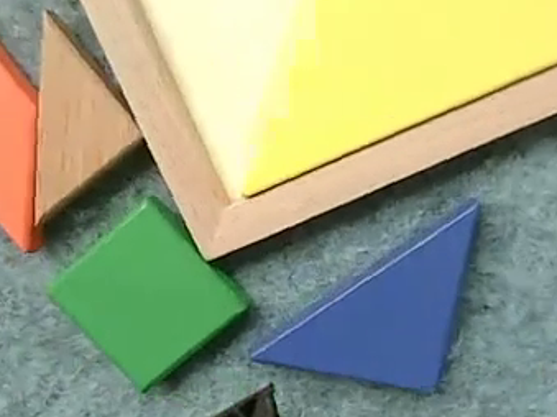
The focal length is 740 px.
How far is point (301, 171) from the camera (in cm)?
16.5
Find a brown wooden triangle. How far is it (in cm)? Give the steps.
Pixel: (78, 115)
Opposite edges: (38, 121), (135, 124)
Size in the image = sqrt((135 - 38)**2 + (124 - 121)**2) = 97 px
True size ~ 2.2 cm
Distance from the camera = focal length * true size / size in the image = 740 * 2.2 / 97 = 16.8 cm
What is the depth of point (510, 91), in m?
0.157
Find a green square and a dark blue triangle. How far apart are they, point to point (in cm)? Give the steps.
Green square: at (147, 289), depth ~ 17.6 cm
Dark blue triangle: at (388, 311), depth ~ 17.2 cm
Gap across the image ~ 5.7 cm
Depth gap = 17.6 - 17.2 = 0.4 cm
Straight-line distance = sqrt(gap across the image**2 + depth gap**2) = sqrt(5.7**2 + 0.4**2) = 5.7 cm
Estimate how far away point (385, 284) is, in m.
0.170
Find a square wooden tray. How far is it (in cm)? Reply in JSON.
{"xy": [447, 122], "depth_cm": 15.9}
